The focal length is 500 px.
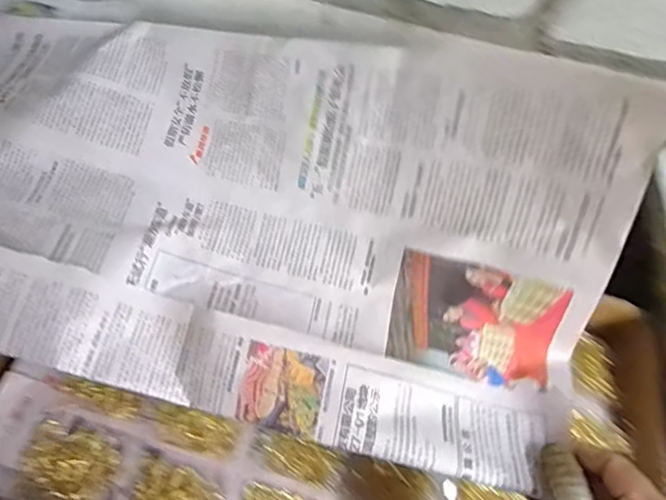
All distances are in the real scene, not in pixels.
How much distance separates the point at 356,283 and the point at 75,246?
0.215 meters

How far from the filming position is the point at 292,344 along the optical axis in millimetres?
347

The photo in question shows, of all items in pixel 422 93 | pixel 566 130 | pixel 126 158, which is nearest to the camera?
pixel 566 130

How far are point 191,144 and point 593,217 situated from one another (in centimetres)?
29.6

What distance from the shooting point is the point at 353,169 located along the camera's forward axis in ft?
1.259

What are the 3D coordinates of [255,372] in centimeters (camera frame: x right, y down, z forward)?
(-5.5, 8.4, 34.0)

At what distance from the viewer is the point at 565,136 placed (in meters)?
0.322

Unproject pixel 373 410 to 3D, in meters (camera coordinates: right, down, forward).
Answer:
(0.025, 0.107, 0.340)

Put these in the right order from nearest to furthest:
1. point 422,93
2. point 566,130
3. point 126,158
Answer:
point 566,130 < point 422,93 < point 126,158

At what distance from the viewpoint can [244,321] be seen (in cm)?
34.8

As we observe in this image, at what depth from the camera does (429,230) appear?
37.3 centimetres

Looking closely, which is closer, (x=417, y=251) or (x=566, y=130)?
(x=566, y=130)

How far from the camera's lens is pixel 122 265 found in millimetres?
348

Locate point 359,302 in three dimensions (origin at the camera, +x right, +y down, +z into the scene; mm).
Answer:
(18, 41, 390)

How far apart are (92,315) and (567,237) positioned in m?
0.320

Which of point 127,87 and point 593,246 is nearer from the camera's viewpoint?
point 593,246

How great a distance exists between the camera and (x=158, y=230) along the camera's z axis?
14.60 inches

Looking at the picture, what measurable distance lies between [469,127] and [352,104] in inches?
3.33

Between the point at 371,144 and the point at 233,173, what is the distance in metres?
0.115

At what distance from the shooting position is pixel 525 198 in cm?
34.6

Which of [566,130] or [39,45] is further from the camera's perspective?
[39,45]

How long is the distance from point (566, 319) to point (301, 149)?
0.225 metres

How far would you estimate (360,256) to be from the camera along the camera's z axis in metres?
0.394
